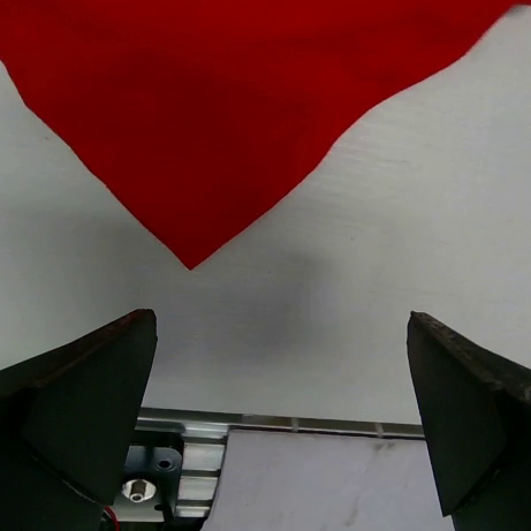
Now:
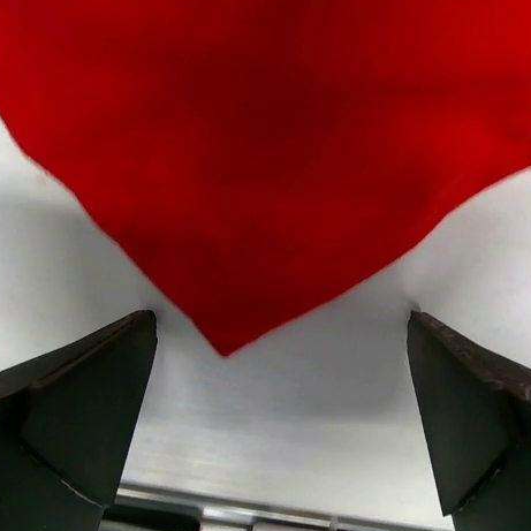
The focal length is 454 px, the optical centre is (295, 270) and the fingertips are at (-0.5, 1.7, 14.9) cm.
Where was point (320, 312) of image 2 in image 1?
[257, 227]
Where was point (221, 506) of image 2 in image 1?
[198, 420]
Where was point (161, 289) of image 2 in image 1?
[143, 223]
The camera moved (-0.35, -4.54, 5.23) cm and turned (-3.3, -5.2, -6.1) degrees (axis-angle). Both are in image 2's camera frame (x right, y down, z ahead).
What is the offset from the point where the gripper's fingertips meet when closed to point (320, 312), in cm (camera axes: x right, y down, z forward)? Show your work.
In image 1: (257, 227)
Lens distortion: small
With the camera's turn undone = (257, 227) rotated by (3.3, 5.2, 6.1) degrees = (304, 199)
Parallax in y = 199 − 312 = -113 px
Pixels from centre = 199 − 270 = -71 px
Depth = (focal length × move down − pixels from centre × move ahead) / parallax = (454 × (-4.54) − (-71) × 5.23) / (-113) = (-2061.16 − (-371.33)) / (-113) = -1689.83 / (-113) = 15.0 cm
Right of the camera = (x − centre x) × depth / focal length = (320 − 295) × 15.0 / 454 = 0.8 cm
Down from the camera = (y − centre y) × depth / focal length = (312 − 270) × 15.0 / 454 = 1.4 cm
From the fingertips = (right, down, depth) − fingertips = (0.8, 1.4, 15.0) − (-0.5, 1.7, 14.9) = (1.3, -0.3, 0.1) cm
Between the fingers? yes
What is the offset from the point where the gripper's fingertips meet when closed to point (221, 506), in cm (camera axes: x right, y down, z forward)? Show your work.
In image 1: (198, 420)
Lens distortion: small
With the camera's turn undone = (198, 420) rotated by (3.3, 5.2, 6.1) degrees = (228, 381)
Parallax in y = 381 − 506 = -125 px
Pixels from centre = 381 − 270 = 111 px
Depth = (focal length × move down − pixels from centre × move ahead) / parallax = (454 × (-4.54) − 111 × 5.23) / (-125) = (-2061.16 − 580.53) / (-125) = -2641.69 / (-125) = 21.1 cm
Right of the camera = (x − centre x) × depth / focal length = (221 − 295) × 21.1 / 454 = -3.4 cm
Down from the camera = (y − centre y) × depth / focal length = (506 − 270) × 21.1 / 454 = 11.0 cm
From the fingertips = (right, down, depth) − fingertips = (-3.4, 11.0, 21.1) − (-0.5, 1.7, 14.9) = (-2.9, 9.3, 6.2) cm
Between the fingers? no
